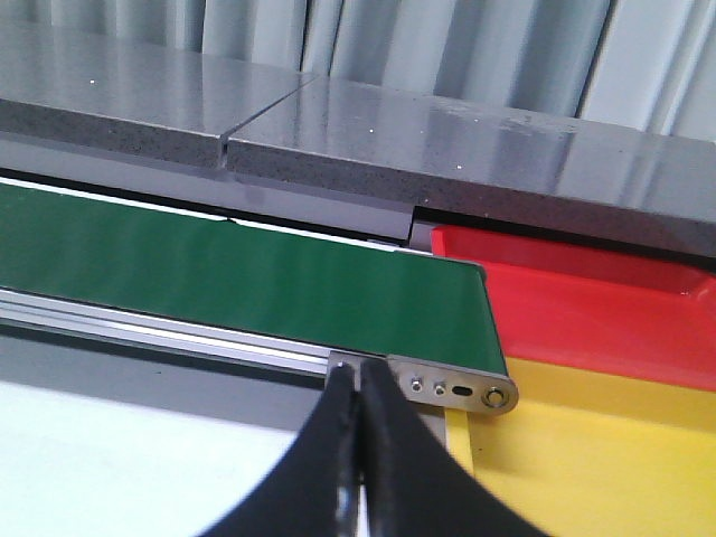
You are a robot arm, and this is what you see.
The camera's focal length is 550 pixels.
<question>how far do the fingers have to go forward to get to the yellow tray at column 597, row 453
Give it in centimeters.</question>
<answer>20.1cm</answer>
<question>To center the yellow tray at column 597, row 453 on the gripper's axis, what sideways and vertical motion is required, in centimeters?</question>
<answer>Right: 16.1cm, down: 18.4cm</answer>
